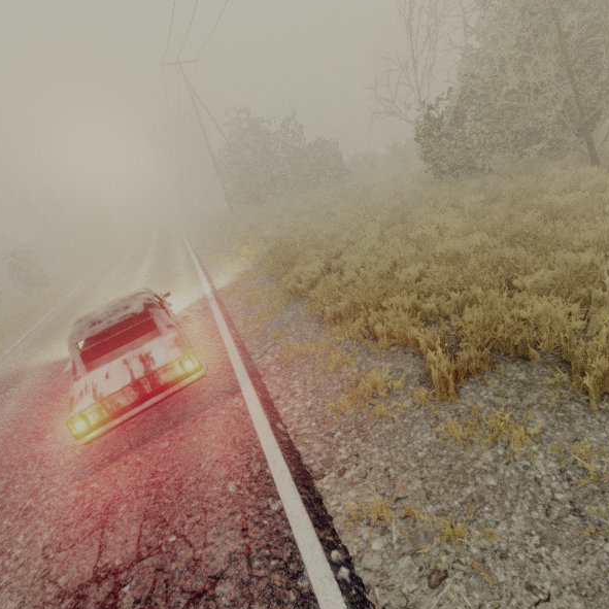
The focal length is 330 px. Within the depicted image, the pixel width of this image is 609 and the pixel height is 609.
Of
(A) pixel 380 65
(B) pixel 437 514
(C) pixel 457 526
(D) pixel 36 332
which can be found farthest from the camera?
(A) pixel 380 65

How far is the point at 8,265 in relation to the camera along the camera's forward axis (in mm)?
24747

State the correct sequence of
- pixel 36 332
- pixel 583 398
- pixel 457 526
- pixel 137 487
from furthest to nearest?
pixel 36 332 > pixel 137 487 > pixel 583 398 > pixel 457 526

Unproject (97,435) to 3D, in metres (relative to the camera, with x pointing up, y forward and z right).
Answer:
(-1.59, 4.02, -2.51)

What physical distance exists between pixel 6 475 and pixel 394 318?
5.95 m

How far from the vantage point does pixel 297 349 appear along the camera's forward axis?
5477mm

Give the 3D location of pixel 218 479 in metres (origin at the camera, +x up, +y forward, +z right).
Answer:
(-1.85, 3.49, -0.90)

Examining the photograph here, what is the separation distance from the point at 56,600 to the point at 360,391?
11.4 ft

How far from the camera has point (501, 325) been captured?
11.9 ft

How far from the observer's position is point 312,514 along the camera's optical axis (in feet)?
9.46

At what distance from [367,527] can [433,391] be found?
5.10ft

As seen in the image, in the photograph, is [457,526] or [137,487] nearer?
[457,526]

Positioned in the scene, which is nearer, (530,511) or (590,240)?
(530,511)

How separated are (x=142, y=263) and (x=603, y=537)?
21.6 meters

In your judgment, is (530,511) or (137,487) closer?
(530,511)

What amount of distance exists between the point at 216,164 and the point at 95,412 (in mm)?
25558

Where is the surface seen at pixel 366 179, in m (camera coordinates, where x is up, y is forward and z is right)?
(8.07, 21.32, 4.01)

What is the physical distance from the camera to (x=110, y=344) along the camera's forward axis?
5800mm

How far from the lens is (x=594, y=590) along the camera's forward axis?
6.58 feet

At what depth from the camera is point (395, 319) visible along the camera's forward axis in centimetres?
470

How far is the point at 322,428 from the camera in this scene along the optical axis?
12.8 ft

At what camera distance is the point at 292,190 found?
26601mm
